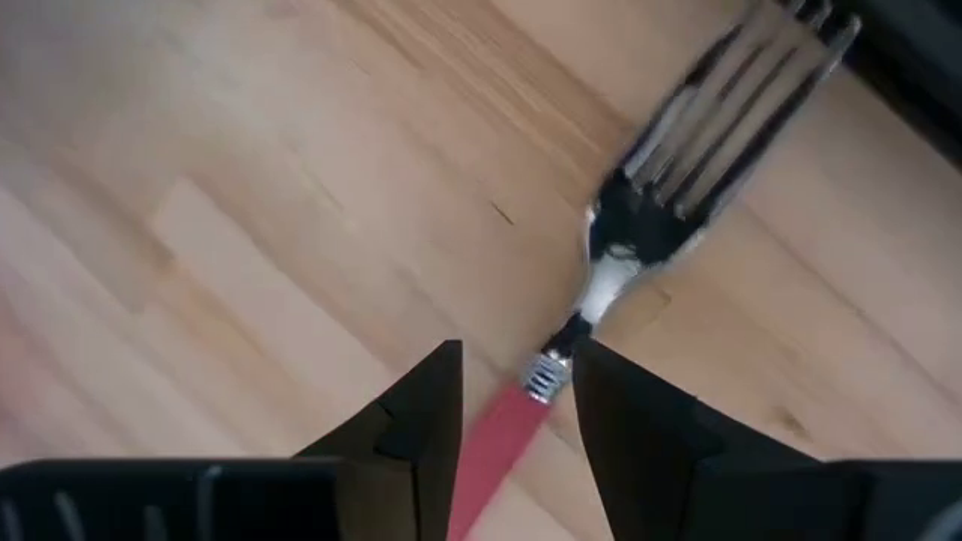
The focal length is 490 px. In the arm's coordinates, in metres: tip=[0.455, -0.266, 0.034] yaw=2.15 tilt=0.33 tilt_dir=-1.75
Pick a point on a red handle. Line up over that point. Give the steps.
Red handle: pixel (505, 427)
Where the gripper would land: (538, 328)
Error right in the image ≈ -0.008 m
Error up in the image ≈ -0.029 m
Image right, in the arm's axes = (cos(yaw), sin(yaw)) = (cos(2.15), sin(2.15)) = (-0.547, 0.837)
Image up, in the arm's axes = (-sin(yaw), cos(yaw)) = (-0.837, -0.547)
Move = error right * image right + error up * image up = -0.008 * (-0.547, 0.837) + (-0.029) * (-0.837, -0.547) = (0.029, 0.009) m
Target = tip + move = (0.455, -0.266) + (0.029, 0.009) = (0.484, -0.257) m
Length of the move = sqrt(0.029^2 + 0.009^2) = 0.030 m
Lined up to begin with (within 0.02 m)? 0.030 >= 0.02, so no
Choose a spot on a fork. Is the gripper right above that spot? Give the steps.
Fork: pixel (666, 193)
Where the gripper would land: (538, 328)
Error right in the image ≈ 0.031 m
Error up in the image ≈ 0.037 m
Image right, in the arm's axes = (cos(yaw), sin(yaw)) = (cos(2.15), sin(2.15)) = (-0.547, 0.837)
Image up, in the arm's axes = (-sin(yaw), cos(yaw)) = (-0.837, -0.547)
Move = error right * image right + error up * image up = 0.031 * (-0.547, 0.837) + 0.037 * (-0.837, -0.547) = (-0.048, 0.006) m
Target = tip + move = (0.455, -0.266) + (-0.048, 0.006) = (0.407, -0.260) m
Length of the move = sqrt((-0.048)^2 + 0.006^2) = 0.048 m
Lined up (within 0.02 m)? 0.048 >= 0.02, so no
